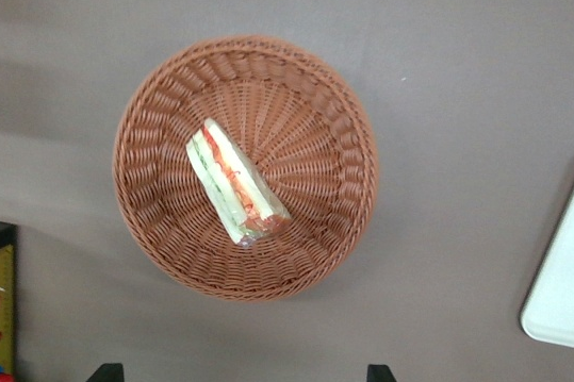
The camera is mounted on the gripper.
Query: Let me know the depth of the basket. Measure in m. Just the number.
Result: 0.456
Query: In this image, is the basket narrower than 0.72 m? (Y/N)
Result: Y.
